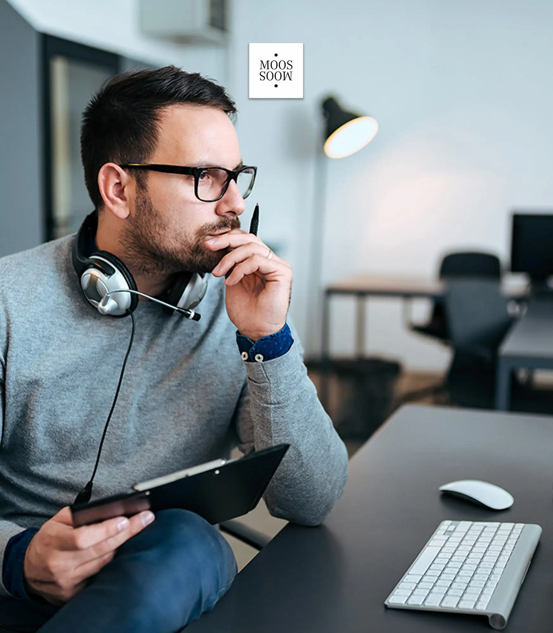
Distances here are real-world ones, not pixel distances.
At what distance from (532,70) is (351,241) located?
141cm

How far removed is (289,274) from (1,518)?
0.52 meters

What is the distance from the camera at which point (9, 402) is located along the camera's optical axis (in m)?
1.08

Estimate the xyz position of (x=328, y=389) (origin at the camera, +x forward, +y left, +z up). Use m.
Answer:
(3.89, -0.27, -0.37)

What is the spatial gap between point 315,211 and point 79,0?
5.98 ft

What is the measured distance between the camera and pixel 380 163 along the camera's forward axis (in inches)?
183

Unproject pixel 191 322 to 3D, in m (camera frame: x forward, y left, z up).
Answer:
(1.19, 0.13, -0.01)

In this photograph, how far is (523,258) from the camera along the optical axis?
359 cm

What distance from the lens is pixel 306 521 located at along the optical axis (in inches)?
38.6

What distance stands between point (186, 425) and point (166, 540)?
1.34 feet

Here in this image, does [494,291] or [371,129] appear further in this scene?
[494,291]

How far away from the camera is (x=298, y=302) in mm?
4879

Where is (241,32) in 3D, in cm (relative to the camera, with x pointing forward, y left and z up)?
(452, 21, 168)

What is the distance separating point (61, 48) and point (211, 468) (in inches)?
137

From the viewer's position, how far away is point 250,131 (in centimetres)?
236

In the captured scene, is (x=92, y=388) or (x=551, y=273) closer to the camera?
(x=92, y=388)

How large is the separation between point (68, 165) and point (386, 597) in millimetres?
3603

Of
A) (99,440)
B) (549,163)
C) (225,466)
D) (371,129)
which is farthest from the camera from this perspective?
(549,163)

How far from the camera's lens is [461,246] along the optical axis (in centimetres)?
460

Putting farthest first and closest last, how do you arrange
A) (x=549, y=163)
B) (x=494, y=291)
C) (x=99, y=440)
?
(x=549, y=163) → (x=494, y=291) → (x=99, y=440)

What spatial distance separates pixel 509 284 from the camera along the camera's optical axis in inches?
175

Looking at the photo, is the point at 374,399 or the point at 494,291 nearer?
the point at 494,291

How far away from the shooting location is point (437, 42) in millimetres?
4402
